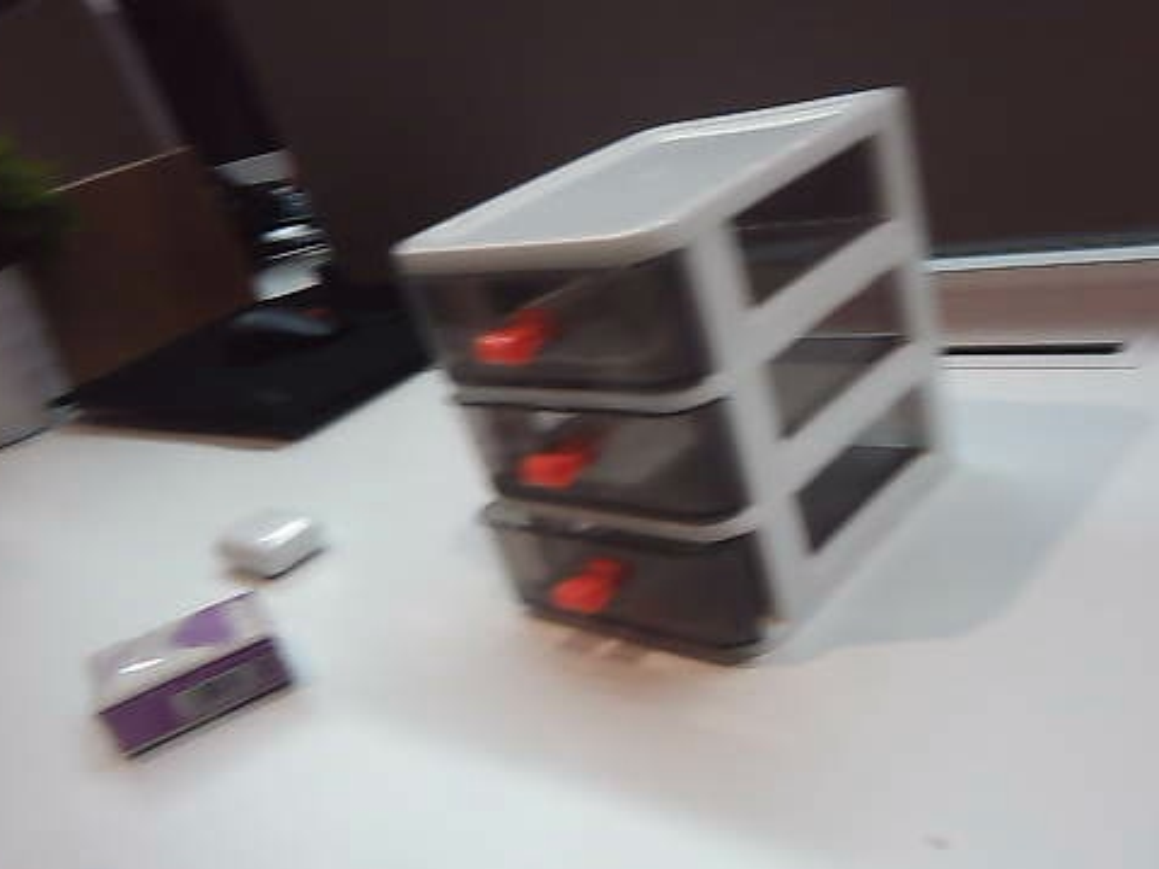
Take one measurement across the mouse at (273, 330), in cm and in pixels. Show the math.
Physical span ≈ 9.2 cm
Opposite edges: (224, 345), (331, 313)
Span in the image = sqrt((331 - 224)^2 + (345 - 313)^2) = 112 px
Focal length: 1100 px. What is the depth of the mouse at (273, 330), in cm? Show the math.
Depth = focal length * physical span / span in the image = 1100 * 9.2 / 112 = 90.4 cm
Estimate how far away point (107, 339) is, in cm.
106.2
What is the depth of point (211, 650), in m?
0.45
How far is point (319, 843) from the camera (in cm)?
37.7
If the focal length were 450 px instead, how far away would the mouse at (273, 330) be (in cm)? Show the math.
Depth = focal length * physical span / span in the image = 450 * 9.2 / 112 = 37.0 cm
